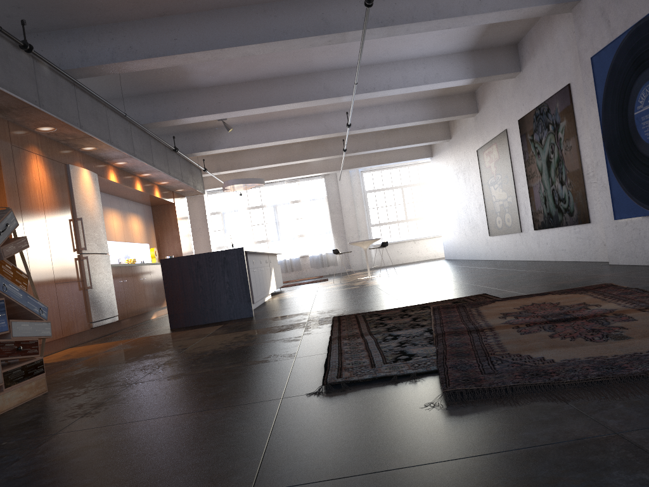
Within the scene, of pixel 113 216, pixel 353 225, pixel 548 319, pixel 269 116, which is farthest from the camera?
pixel 353 225

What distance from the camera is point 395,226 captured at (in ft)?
71.6

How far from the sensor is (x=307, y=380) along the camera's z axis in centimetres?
308

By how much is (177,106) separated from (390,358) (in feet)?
26.8

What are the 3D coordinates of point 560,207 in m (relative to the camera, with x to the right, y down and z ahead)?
(3.54, -0.80, 9.35)

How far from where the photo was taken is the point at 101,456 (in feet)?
7.32

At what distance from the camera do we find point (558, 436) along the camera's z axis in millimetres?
1724

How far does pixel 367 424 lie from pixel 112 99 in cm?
949

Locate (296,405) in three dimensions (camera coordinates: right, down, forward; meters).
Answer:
(-0.24, 0.69, 2.57)

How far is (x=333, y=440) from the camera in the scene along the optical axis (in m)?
2.00

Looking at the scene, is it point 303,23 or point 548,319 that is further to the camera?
point 303,23

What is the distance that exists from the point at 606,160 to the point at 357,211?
575 inches

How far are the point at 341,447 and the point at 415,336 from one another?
2.00m

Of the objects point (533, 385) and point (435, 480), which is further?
point (533, 385)

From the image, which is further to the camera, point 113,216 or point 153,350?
point 113,216

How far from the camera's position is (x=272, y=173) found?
18634 millimetres

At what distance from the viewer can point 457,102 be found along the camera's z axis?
42.9 feet

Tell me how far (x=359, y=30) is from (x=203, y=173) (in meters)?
9.54

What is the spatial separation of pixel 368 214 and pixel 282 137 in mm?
9214

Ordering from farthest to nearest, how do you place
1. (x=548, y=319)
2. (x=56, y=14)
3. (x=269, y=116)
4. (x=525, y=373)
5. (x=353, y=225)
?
(x=353, y=225), (x=269, y=116), (x=56, y=14), (x=548, y=319), (x=525, y=373)

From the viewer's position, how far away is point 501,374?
2451 mm

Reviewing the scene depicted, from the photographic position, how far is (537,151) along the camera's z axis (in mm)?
9960

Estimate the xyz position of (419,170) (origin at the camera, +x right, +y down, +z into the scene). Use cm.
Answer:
(276, -330, 2186)
